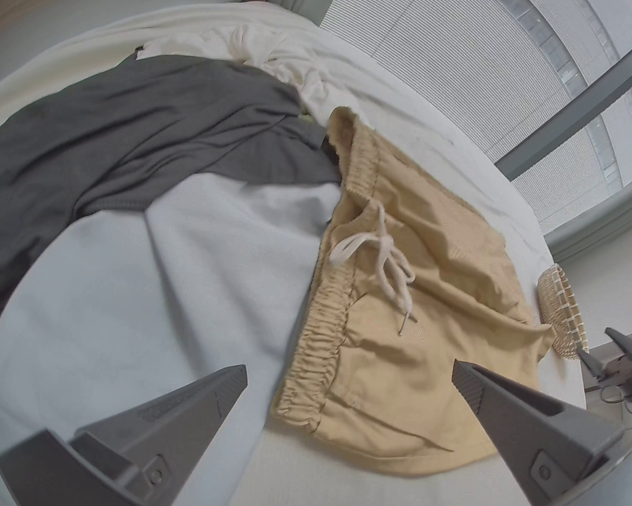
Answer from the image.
Quick one: depth of the point at (196,290)? Roughly 11.5 centimeters.
Find the depth of the point at (178,208). Roughly 12.1 centimeters.
the depth at the point at (441,146)? Roughly 49.2 centimeters.
Which is the more faraway one, the point at (339,215) or the point at (466,233)? The point at (466,233).
So is the point at (380,232) further from the camera than 10 centimeters, would you say? Yes.
Say the depth of the point at (315,192). Roughly 18.1 centimeters.
How distant is the point at (178,208) from the point at (339,215)? Roughly 11.9 centimeters.
